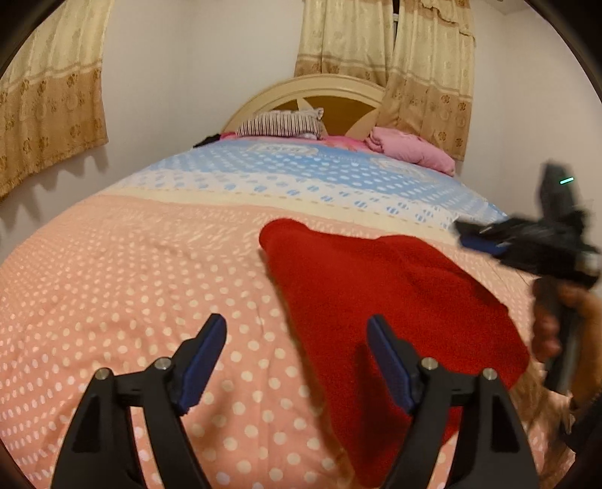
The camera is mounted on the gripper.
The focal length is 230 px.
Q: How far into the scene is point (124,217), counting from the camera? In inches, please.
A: about 14.1 in
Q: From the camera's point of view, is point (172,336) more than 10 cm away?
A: yes
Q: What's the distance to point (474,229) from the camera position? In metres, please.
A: about 0.170 m
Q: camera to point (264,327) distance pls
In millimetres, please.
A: about 202 mm
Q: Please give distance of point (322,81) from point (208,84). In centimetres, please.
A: about 100.5 cm
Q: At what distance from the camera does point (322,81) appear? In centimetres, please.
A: about 138.6 cm
